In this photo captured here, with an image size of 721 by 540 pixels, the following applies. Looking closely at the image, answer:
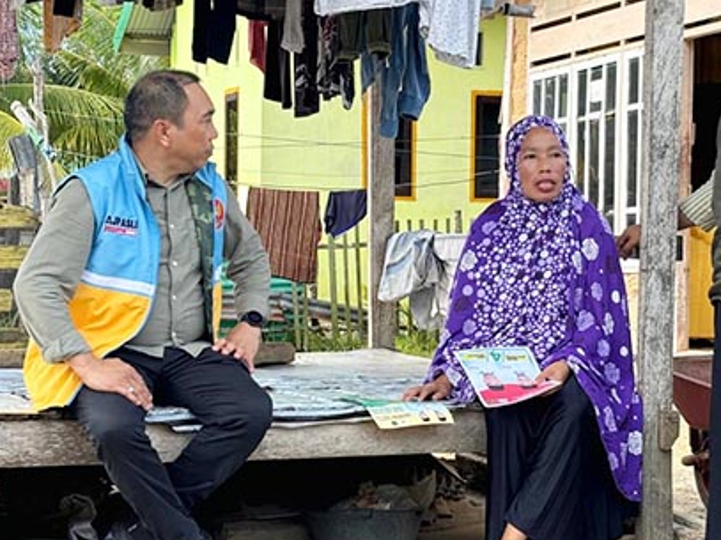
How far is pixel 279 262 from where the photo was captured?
39.9 ft

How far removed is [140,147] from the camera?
532 cm

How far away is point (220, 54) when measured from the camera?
25.6ft

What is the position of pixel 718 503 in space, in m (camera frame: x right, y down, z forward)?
(1.17, 0.76, 5.26)

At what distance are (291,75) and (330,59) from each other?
0.85m

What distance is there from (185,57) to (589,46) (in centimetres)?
1062

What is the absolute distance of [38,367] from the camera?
205 inches

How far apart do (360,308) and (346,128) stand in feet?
22.4

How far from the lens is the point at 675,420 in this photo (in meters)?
5.78

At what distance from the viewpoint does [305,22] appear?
7875 mm

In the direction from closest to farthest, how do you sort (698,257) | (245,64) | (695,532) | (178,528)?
1. (178,528)
2. (695,532)
3. (698,257)
4. (245,64)

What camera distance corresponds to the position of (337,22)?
7.64 meters

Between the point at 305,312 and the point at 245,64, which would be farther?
the point at 245,64

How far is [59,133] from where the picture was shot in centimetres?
2140

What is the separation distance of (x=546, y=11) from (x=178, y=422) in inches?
395

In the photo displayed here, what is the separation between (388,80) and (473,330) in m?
2.34

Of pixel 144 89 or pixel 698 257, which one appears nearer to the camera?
pixel 144 89

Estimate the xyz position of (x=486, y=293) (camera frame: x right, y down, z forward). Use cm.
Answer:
(46, 8, 590)

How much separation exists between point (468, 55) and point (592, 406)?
4.83 ft

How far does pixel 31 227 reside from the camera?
11391 mm

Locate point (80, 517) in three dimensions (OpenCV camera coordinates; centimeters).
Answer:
(-104, 93, 608)

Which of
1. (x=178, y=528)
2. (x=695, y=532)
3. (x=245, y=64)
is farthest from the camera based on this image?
(x=245, y=64)

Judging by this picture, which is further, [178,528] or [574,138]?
[574,138]
